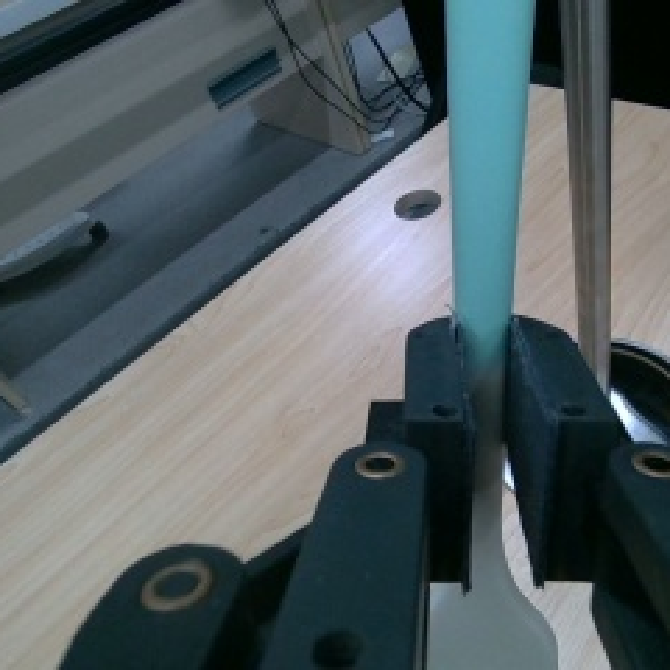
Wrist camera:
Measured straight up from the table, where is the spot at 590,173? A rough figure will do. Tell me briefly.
Its height is 203 mm.

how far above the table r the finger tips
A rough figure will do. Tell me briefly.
I'd estimate 266 mm.

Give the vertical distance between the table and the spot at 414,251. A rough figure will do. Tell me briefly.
It's 0 mm up.

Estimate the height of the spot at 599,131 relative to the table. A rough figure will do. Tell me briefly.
It's 221 mm up.

